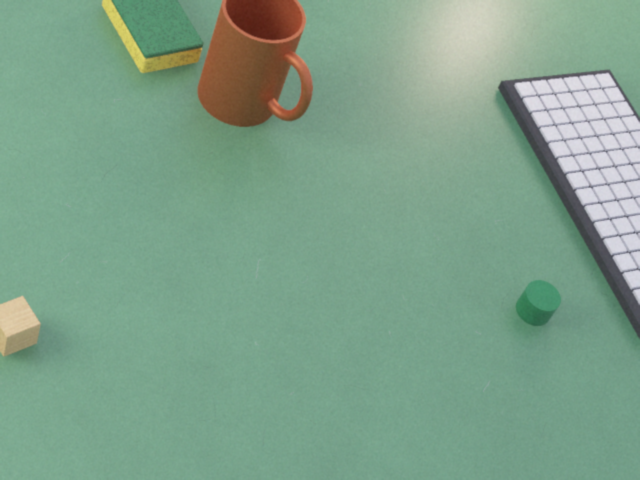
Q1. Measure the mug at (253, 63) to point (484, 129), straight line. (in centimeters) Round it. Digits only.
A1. 26

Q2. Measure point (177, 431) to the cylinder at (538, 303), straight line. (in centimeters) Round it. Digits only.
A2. 33

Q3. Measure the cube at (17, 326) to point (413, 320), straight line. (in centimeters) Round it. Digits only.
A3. 33

